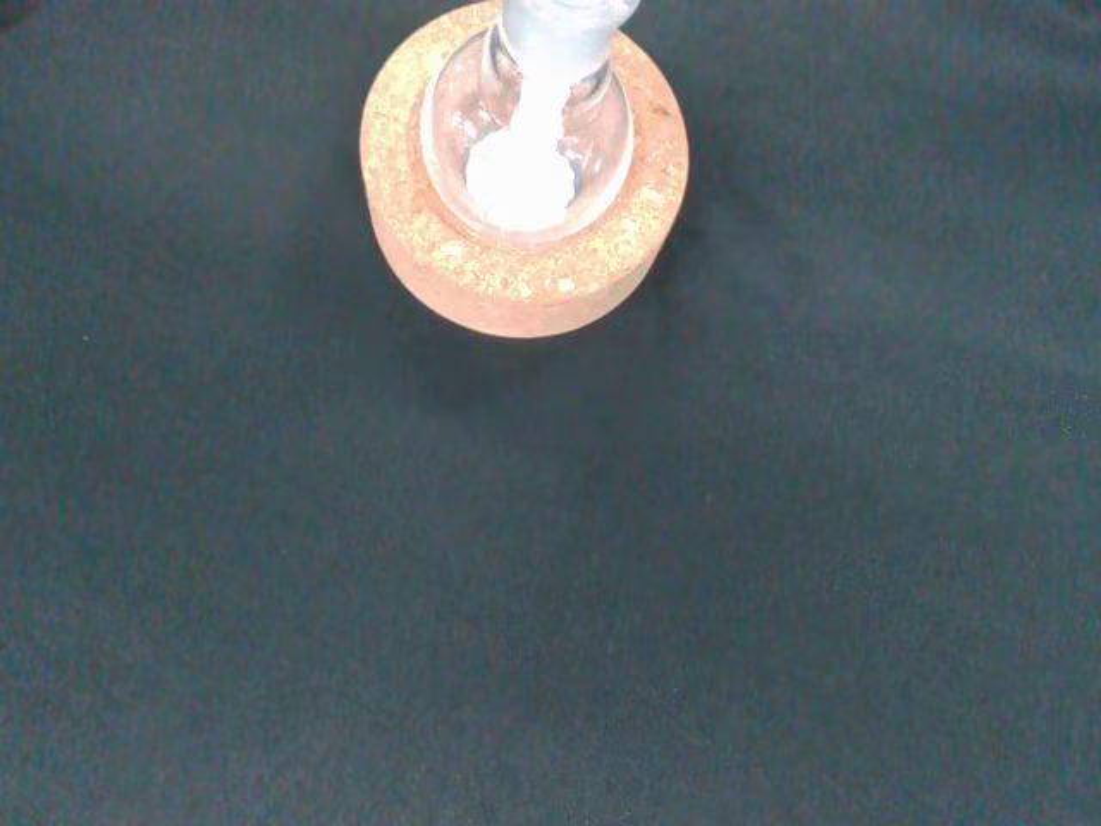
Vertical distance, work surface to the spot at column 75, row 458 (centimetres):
0.0
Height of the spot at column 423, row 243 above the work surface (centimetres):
2.9
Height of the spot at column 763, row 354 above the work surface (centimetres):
0.0
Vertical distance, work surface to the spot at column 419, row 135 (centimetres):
3.1
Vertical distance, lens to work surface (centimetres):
25.8
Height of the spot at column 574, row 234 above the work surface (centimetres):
3.0
